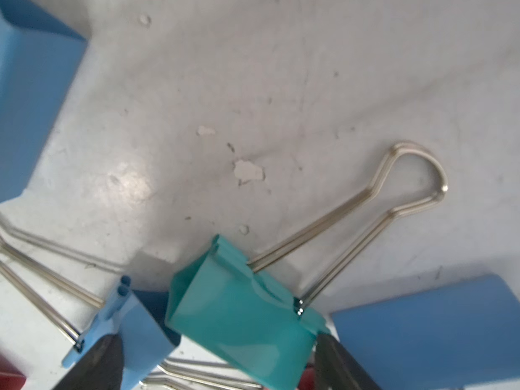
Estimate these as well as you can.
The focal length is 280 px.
<question>If the two vertical halves of the frame changed places, would the blue clip located at <139, 330> be found to the left of the centre line? Format: JSON</question>
<answer>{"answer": "no"}</answer>
<question>Want the blue clip located at <139, 330> closer to the image centre? Push it from which side, left or right? Format: JSON</question>
<answer>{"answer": "left"}</answer>
